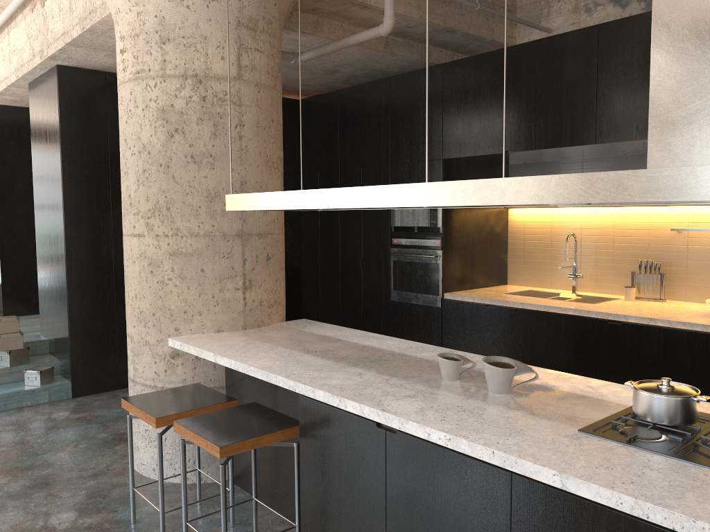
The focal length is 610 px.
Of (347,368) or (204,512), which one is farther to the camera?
(204,512)

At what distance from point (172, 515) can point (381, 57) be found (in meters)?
4.31

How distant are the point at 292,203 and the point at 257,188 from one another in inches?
38.8

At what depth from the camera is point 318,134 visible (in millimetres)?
6893

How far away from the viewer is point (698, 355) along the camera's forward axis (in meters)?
4.00

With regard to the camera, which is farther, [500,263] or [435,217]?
[500,263]

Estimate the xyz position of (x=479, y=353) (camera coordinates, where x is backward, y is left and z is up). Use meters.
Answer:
(-5.36, -1.08, -0.76)

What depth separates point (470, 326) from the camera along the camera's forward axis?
5.41 meters

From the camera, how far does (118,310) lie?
233 inches

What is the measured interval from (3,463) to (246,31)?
331 centimetres

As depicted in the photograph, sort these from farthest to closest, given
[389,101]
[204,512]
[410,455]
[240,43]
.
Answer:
1. [389,101]
2. [240,43]
3. [204,512]
4. [410,455]

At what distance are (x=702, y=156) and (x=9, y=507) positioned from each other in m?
3.88

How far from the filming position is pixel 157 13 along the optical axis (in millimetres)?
3636

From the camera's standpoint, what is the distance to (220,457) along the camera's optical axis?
2.59m

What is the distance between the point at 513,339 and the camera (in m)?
5.08

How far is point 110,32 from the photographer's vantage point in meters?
4.52

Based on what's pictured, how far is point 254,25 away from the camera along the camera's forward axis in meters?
3.82

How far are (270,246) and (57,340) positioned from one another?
10.2 feet

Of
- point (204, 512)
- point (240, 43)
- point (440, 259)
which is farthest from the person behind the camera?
point (440, 259)

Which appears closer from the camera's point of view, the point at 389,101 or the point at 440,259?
the point at 440,259

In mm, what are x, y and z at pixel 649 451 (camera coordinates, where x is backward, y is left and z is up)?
(-1854, -888, -561)

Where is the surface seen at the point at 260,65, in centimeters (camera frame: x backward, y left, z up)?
(-387, 60, 126)

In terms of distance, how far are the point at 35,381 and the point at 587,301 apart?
16.4ft
